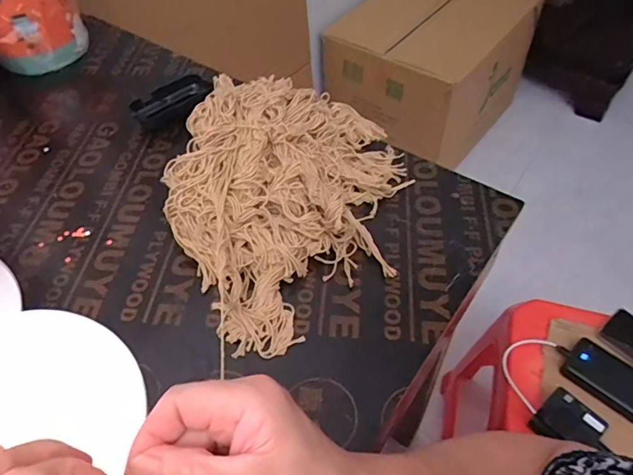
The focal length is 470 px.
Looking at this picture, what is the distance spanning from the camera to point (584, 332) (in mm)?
776

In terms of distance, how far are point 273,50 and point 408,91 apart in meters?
0.543

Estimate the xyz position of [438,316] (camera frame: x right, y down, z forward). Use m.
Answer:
(0.111, 0.072, 0.429)

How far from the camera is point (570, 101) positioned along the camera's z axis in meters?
2.126

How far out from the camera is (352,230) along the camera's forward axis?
1.564 ft

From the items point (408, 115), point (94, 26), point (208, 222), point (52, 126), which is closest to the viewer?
point (208, 222)

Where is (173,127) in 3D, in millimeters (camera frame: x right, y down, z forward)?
(-189, -146, 621)

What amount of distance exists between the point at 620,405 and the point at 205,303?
0.616m

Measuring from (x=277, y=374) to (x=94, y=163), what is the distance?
37.0 cm

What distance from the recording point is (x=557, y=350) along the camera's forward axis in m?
0.752

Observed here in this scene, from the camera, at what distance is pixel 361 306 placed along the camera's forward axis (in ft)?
1.450

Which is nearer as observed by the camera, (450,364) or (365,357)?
(365,357)

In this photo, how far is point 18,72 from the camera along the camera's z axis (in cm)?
70.5

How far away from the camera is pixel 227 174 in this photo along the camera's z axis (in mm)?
496

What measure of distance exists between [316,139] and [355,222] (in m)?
0.136

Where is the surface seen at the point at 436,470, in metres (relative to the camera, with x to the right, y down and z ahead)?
(0.076, 0.147, 0.297)

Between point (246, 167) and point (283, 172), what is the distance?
0.041 meters

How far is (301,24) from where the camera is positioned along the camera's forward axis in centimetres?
150.3

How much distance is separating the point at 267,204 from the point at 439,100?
1.069m

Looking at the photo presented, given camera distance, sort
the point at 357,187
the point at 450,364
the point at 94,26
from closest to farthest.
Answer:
the point at 357,187, the point at 94,26, the point at 450,364

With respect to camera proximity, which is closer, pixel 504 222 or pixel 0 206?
pixel 504 222

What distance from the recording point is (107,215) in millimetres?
530

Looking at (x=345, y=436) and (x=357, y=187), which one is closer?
(x=345, y=436)
